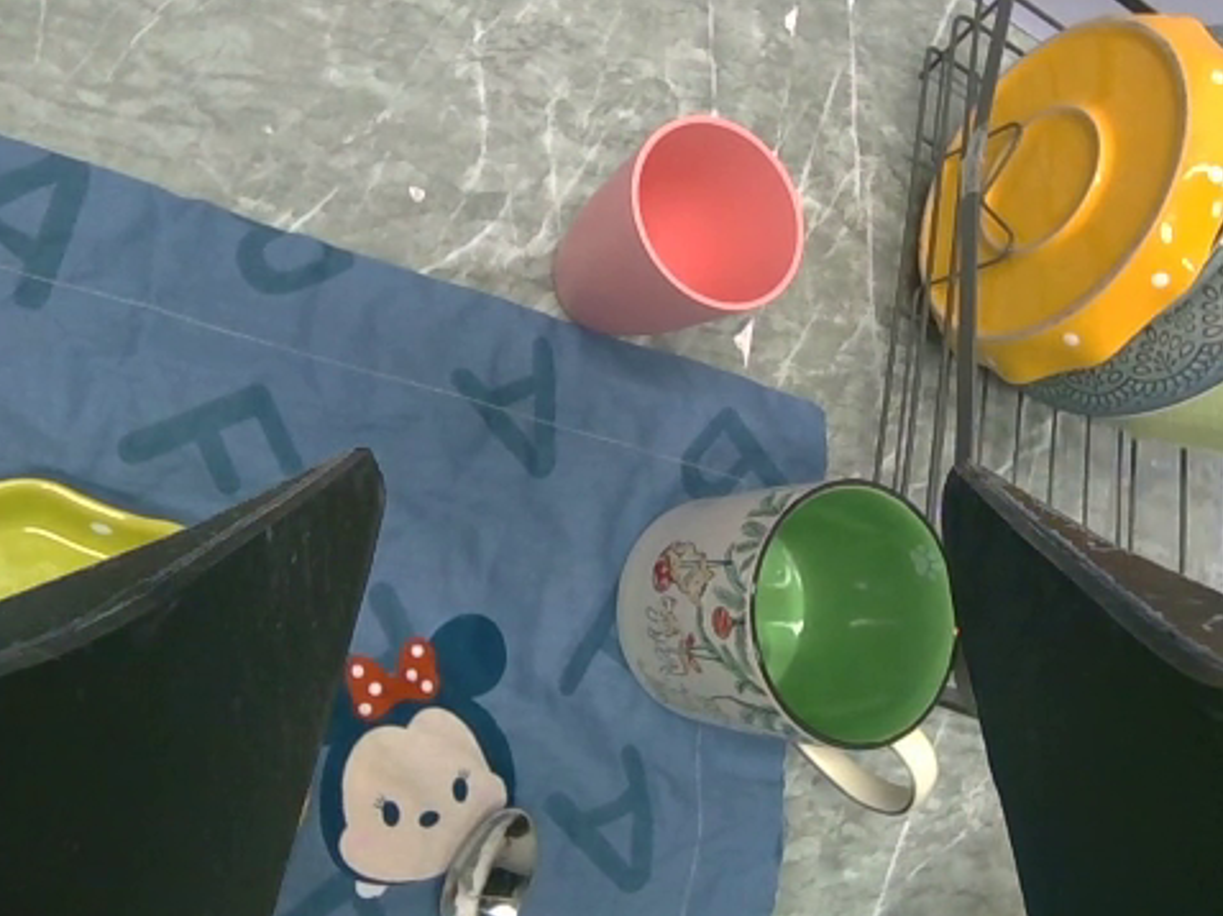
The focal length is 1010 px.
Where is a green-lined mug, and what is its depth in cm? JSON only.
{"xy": [784, 612], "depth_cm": 47.0}
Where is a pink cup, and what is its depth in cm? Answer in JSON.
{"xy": [686, 239], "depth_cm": 45.0}
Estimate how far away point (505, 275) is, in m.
0.451
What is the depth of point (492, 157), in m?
0.459
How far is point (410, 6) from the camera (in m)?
0.452
